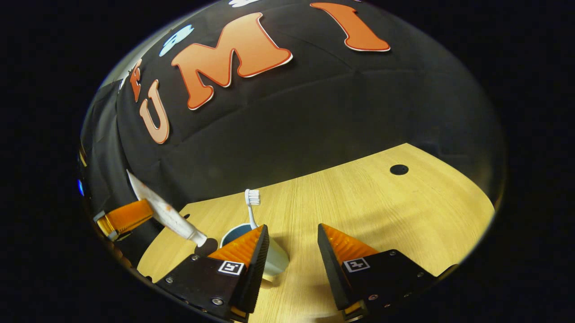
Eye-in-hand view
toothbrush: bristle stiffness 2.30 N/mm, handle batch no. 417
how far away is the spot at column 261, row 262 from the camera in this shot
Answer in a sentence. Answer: I'd say 9.0cm.
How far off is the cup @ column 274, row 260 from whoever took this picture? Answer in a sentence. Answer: Its depth is about 18.2cm.
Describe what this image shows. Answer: A fisheye view from a gripper with two orange-and-black fingers facing a cup with a toothbrush in it on a light wood table, with a dark backdrop carrying large orange letters behind.
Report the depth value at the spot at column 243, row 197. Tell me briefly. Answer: About 55.3cm.
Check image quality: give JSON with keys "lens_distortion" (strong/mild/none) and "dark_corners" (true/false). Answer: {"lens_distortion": "strong", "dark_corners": true}
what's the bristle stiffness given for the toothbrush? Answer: The toothbrush's bristle stiffness is given as 2.30 N/mm.
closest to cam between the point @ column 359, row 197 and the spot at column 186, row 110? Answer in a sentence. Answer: Pretty sure it's the point @ column 359, row 197.
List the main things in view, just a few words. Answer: gripper fingers, cup, toothbrush, wood table, dark backdrop, large letters
